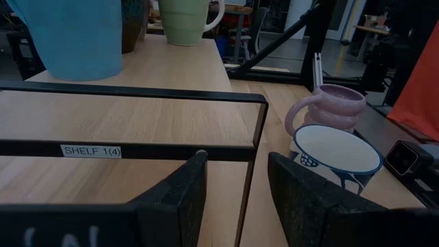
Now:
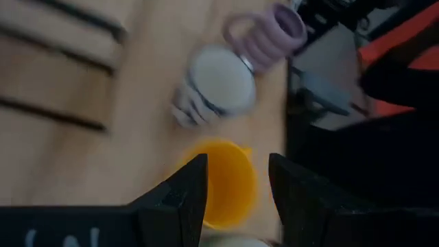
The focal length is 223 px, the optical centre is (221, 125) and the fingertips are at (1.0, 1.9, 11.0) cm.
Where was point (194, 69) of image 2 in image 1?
[299, 148]
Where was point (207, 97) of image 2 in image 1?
[339, 168]
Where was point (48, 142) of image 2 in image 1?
out of view
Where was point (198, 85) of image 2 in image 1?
[318, 158]
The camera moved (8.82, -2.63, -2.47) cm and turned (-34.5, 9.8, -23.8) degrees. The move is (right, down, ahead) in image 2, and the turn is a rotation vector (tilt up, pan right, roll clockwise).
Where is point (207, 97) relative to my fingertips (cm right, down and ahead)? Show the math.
In image 1: (339, 168)
Lens distortion: small
Corrected for the turn = (339, 168) rotated by (34.5, -9.8, 23.8) degrees = (297, 69)
Shift in x = 297 - 207 = 90 px
Pixels from centre = 297 - 221 = 76 px
Depth = (focal length * move right - pixels from centre * move ahead) / shift = (223 * 8.82 - 76 * (-2.47)) / 90 = (1966.86 - (-187.72)) / 90 = 2154.58 / 90 = 23.9 cm
Right of the camera = (x - centre x) * depth / focal length = (207 - 221) * 23.9 / 223 = -1.5 cm
Down from the camera = (y - centre y) * depth / focal length = (97 - 125) * 23.9 / 223 = -3.0 cm
Offset = (right, down, depth) - fingertips = (-1.5, -3.0, 23.9) - (1.0, 1.9, 11.0) = (-2.5, -4.9, 12.9) cm
Between the fingers? no
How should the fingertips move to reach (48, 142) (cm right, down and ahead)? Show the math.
In image 1: out of view, so can't triangulate
Estimated depth ~ 24.6 cm
Right of the camera ~ -19.3 cm
Down from the camera ~ 1.9 cm
Offset = (right, down, depth) - fingertips = (-19.3, 1.9, 24.6) - (1.0, 1.9, 11.0) = (-20.3, 0.0, 13.6) cm
Between the fingers? no
